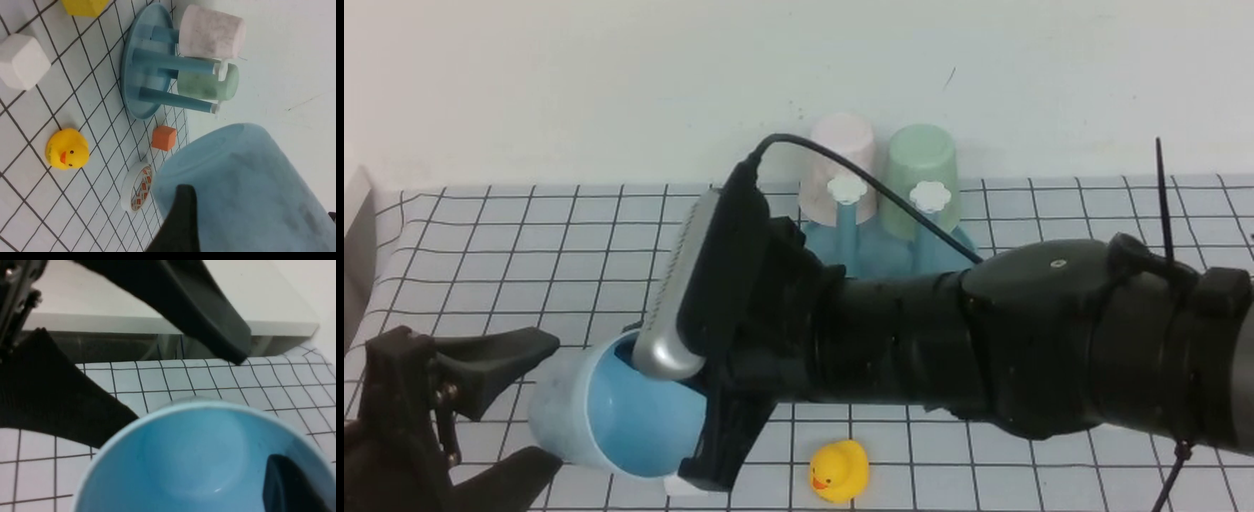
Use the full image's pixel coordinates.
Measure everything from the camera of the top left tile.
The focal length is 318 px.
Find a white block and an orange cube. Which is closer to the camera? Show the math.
White block: at (22, 61), depth ~ 26.2 cm
Orange cube: at (164, 138), depth ~ 62.1 cm
Depths: 26.2 < 62.1
Closer to the camera: white block
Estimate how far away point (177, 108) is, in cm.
74.5
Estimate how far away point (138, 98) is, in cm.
52.8
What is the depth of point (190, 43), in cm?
48.2
